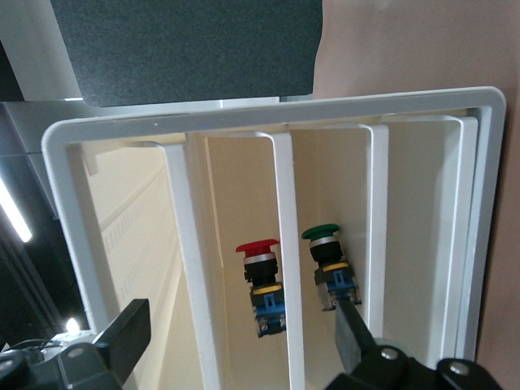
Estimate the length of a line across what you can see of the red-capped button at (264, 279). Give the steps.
Actual size ≈ 7.9 cm
Opposite edges: (256, 241), (277, 333)
Size in the image = sqrt((277 - 256)^2 + (333 - 241)^2) = 94 px
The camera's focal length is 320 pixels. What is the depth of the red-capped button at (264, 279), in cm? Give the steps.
Depth = focal length * actual size / size in the image = 320 * 7.9 / 94 = 26.9 cm
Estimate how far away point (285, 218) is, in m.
0.210
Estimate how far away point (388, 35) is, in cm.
35.0
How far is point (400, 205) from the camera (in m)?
0.283
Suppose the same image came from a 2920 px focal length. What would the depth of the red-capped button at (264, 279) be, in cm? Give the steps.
Depth = focal length * actual size / size in the image = 2920 * 7.9 / 94 = 245.4 cm
